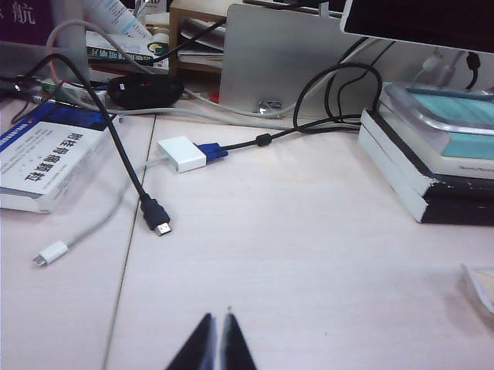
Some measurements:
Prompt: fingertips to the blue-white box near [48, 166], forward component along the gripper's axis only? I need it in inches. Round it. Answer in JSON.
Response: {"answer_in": 10}

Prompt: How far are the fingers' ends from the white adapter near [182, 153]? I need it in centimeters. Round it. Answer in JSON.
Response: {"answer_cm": 36}

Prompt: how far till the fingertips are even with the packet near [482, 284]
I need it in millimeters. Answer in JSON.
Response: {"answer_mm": 196}

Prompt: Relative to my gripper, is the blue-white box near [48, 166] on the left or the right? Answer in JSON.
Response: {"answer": "left"}

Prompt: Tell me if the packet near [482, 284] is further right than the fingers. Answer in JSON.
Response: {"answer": true}

